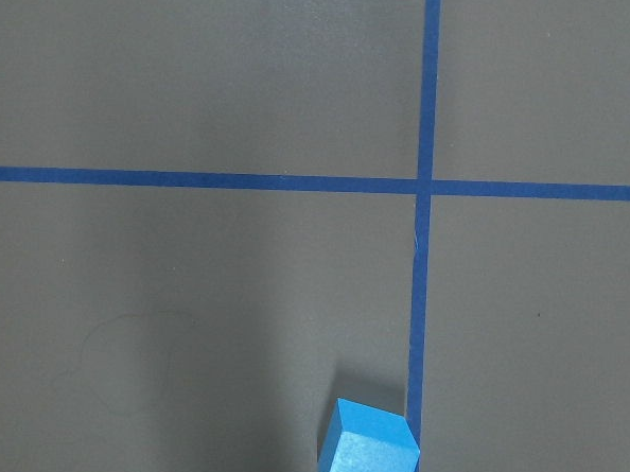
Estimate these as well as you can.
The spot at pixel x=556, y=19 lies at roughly 326 mm from the camera.
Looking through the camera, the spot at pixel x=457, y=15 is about 325 mm away.
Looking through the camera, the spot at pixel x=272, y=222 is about 333 mm away.
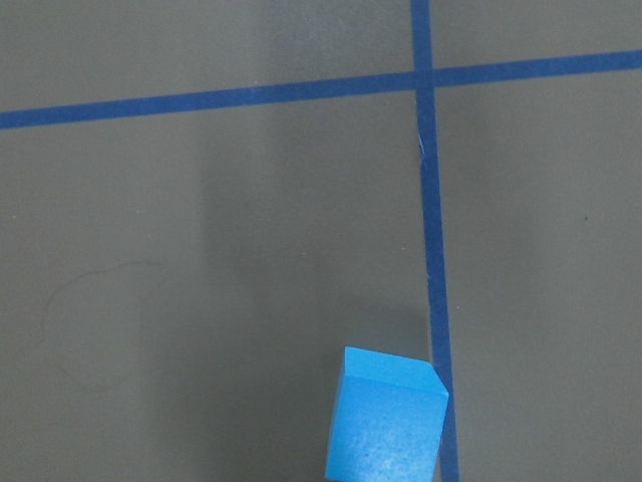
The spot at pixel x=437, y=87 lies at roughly 257 mm from the camera.
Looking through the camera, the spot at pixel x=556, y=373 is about 257 mm away.
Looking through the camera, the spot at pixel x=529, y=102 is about 254 mm away.
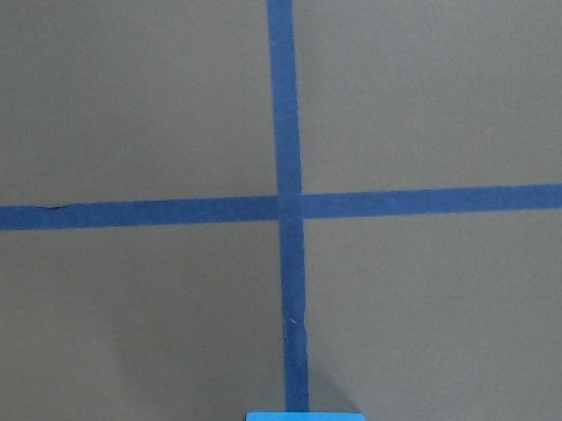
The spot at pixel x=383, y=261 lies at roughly 232 mm from the camera.
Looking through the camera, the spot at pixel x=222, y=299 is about 231 mm away.
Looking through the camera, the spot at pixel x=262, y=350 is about 232 mm away.
